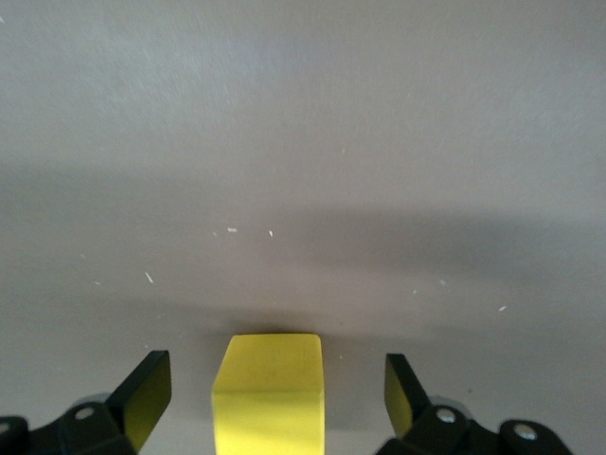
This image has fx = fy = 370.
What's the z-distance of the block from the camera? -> 0.164 m
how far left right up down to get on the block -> 0.006 m to the left, 0.012 m down
